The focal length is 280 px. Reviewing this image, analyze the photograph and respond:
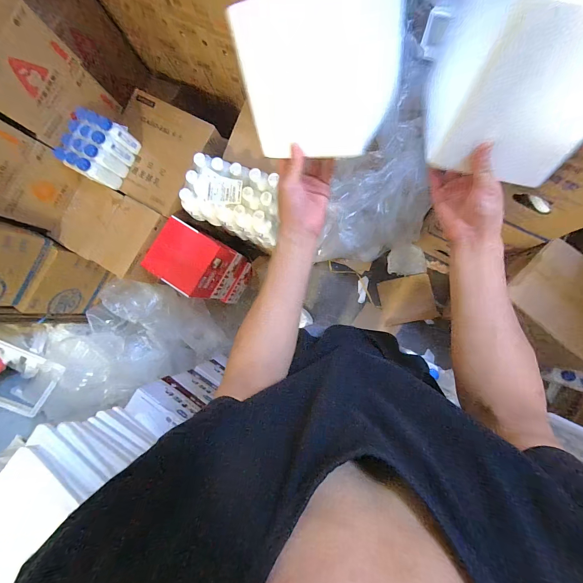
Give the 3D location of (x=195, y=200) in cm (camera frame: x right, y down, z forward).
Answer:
(-32.0, -30.2, 93.7)

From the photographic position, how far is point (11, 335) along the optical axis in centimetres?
120.3

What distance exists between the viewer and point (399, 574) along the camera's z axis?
142 mm

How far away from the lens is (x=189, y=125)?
1015 mm

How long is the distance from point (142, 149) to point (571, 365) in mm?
1736

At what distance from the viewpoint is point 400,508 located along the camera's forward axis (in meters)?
0.17

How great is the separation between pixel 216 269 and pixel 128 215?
361 millimetres

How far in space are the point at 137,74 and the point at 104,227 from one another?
70.3cm

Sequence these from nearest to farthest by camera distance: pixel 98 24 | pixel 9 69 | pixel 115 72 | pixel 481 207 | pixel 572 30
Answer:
pixel 572 30
pixel 481 207
pixel 9 69
pixel 98 24
pixel 115 72

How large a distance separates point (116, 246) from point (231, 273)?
1.403ft

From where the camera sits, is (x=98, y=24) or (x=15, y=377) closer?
(x=98, y=24)

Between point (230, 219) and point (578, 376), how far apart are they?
1346 mm

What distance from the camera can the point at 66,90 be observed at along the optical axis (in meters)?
0.87

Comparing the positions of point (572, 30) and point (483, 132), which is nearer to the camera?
point (572, 30)

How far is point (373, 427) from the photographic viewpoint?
25.3 cm

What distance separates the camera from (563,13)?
0.783 ft

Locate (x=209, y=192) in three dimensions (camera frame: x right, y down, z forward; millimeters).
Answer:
(-265, -322, 914)

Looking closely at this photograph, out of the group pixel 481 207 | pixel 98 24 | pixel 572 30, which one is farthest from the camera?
pixel 98 24

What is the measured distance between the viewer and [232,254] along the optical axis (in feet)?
3.71

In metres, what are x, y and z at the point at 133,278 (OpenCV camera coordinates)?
(-0.584, -0.050, 1.046)

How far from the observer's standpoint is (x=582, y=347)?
0.78 meters

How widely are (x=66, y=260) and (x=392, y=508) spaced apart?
1.25 m

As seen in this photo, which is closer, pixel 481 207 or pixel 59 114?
pixel 481 207
